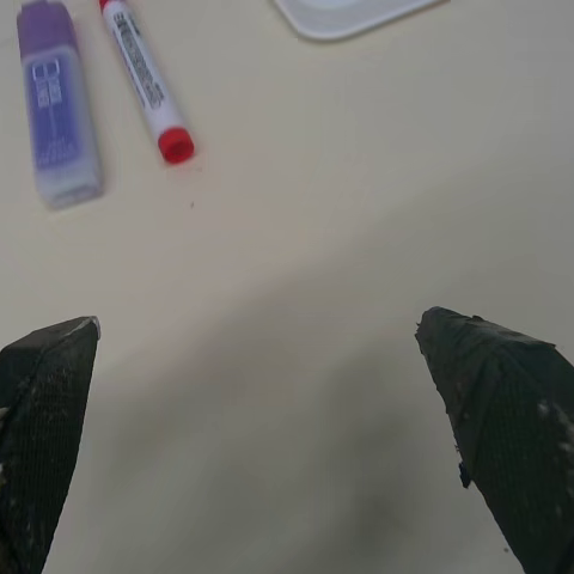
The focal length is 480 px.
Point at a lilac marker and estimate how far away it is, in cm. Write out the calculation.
Position in the image: (66, 154)
Edges: (26, 106), (87, 99)
Apparent size = √((87 - 26)² + (106 - 99)²) = 61 px
True size ≈ 2.5 cm
Depth = focal length × true size / apparent size = 480 × 2.5 / 61 = 19.7 cm
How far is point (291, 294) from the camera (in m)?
0.16
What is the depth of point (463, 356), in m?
0.08
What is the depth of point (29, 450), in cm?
6.6
